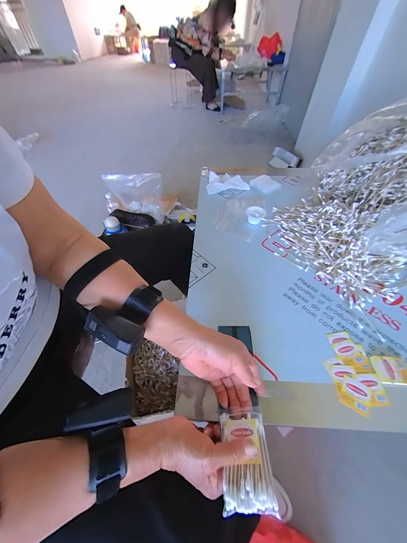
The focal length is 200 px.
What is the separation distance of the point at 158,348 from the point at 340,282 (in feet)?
1.910

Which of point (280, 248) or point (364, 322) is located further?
point (280, 248)

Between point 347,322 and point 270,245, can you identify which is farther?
point 270,245

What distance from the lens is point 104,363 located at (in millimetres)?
754

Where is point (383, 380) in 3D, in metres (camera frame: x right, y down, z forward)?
(0.282, 0.170, 0.313)

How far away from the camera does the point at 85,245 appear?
254 millimetres

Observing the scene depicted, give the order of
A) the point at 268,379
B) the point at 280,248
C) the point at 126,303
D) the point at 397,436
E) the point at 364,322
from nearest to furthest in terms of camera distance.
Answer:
the point at 126,303 → the point at 268,379 → the point at 364,322 → the point at 280,248 → the point at 397,436

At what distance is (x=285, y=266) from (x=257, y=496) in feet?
1.236

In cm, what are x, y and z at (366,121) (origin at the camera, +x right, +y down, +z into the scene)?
(43.0, -39.4, 52.6)

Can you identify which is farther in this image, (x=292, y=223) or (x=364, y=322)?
(x=292, y=223)

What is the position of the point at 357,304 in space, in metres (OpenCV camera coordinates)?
(0.304, 0.066, 0.395)

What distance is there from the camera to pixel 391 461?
55.4 cm

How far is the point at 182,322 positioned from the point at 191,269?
21.1cm

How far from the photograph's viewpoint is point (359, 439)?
597 millimetres

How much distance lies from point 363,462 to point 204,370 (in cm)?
68.3

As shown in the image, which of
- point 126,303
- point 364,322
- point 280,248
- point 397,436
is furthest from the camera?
point 397,436

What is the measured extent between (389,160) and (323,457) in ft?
2.732

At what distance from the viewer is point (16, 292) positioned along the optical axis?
0.182 meters

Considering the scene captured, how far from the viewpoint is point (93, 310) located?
236 mm

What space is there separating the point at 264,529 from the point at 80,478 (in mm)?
532

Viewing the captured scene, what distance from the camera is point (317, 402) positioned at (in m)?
0.300

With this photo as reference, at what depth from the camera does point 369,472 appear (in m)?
0.562

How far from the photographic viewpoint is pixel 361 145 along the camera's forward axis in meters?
0.512
